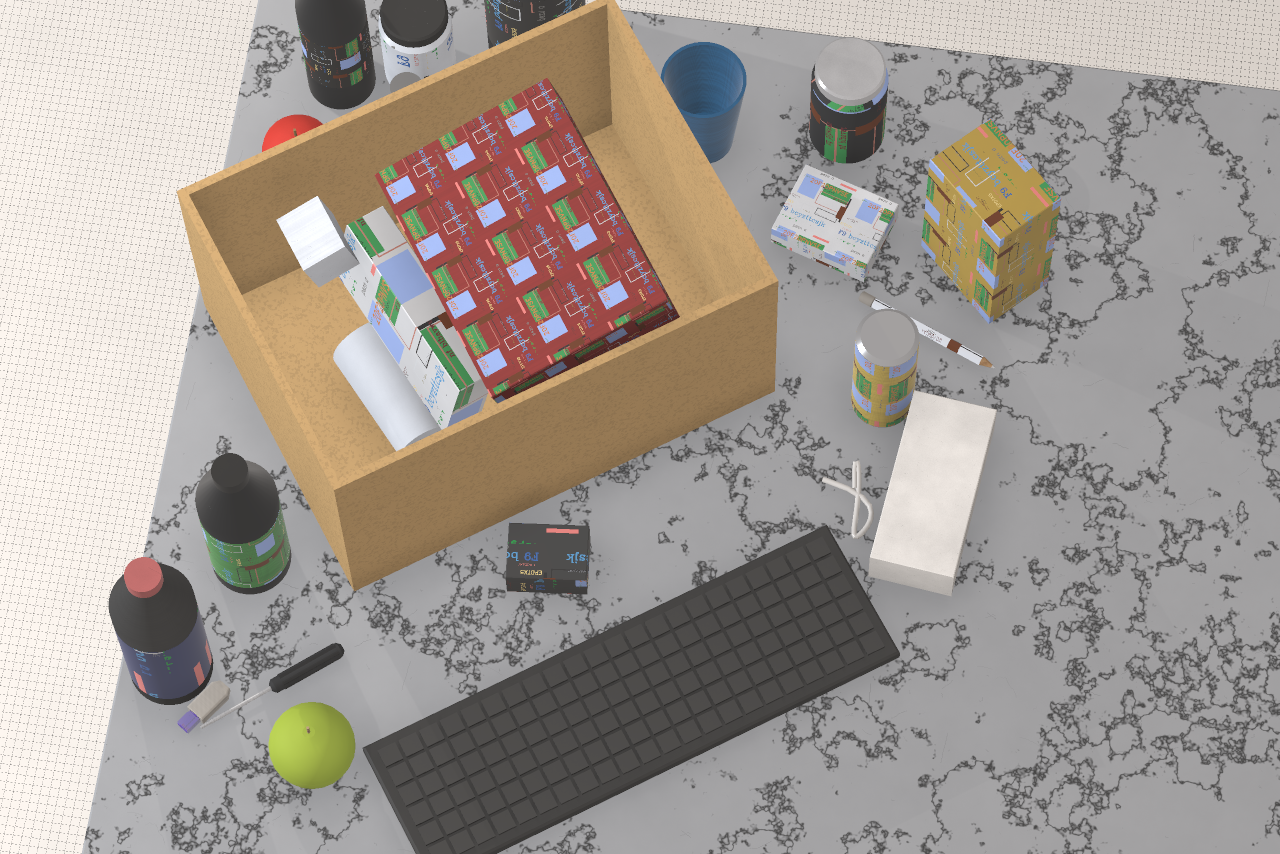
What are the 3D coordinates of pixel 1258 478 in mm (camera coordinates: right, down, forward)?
(525, 44, 3774)

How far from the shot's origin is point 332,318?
12.607ft

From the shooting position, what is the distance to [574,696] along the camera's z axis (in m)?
3.69

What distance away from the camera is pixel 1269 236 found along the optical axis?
12.679 feet

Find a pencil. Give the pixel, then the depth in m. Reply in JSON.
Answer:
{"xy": [931, 333], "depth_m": 3.822}

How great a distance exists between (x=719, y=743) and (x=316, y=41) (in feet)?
2.29

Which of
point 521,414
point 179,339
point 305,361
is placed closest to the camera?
point 521,414

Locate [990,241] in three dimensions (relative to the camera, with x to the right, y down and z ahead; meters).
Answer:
(0.292, -0.154, 3.705)

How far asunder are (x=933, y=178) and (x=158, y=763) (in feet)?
2.66

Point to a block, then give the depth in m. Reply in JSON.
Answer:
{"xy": [317, 241], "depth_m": 3.665}

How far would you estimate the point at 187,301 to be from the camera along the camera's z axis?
4526 mm

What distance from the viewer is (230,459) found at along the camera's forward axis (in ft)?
11.78

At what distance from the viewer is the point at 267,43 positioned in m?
3.96

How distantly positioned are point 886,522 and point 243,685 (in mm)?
554

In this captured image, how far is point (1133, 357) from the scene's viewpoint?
3.82 m

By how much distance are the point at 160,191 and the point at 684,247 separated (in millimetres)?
897

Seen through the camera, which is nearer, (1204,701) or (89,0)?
(1204,701)

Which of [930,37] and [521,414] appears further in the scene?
[930,37]

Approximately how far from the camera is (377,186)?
3800 millimetres
